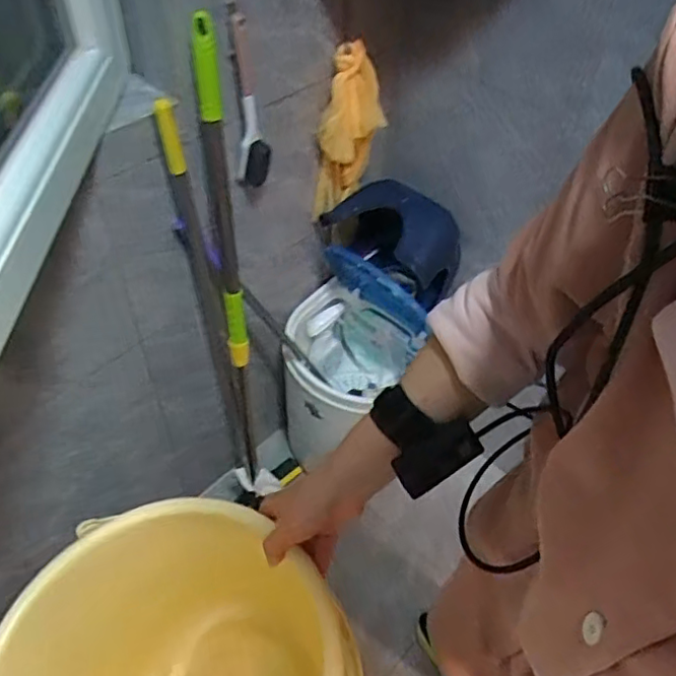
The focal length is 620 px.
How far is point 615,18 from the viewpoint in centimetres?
87.5

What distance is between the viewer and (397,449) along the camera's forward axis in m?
0.518

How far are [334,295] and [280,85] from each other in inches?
19.74

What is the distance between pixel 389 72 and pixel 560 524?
123.3cm

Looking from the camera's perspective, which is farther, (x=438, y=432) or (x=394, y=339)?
(x=394, y=339)

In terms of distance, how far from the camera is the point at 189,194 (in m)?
0.953

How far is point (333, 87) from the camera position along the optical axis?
110.8cm

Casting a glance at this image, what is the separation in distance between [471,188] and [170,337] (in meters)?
0.630

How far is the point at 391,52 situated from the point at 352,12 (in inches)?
6.04

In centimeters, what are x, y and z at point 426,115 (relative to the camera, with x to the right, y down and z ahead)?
(18.4, -46.2, 129.3)

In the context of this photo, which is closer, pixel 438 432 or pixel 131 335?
pixel 438 432

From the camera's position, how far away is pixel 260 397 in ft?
4.841

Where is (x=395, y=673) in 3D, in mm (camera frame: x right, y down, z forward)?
(118, 692, 1287)

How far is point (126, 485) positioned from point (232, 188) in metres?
0.636

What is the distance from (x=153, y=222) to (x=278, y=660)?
24.71 inches

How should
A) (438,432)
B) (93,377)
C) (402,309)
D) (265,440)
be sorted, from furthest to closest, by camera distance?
(265,440)
(402,309)
(93,377)
(438,432)

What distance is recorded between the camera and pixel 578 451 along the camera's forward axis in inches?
12.35

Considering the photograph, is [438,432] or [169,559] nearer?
[438,432]

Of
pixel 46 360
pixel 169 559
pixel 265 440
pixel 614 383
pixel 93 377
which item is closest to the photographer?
pixel 614 383

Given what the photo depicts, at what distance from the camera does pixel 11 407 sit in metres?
0.912

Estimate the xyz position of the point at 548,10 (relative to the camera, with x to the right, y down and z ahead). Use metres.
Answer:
(0.318, -0.495, 0.944)

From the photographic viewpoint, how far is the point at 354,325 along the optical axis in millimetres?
1510

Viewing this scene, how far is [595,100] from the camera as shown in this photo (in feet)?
3.182
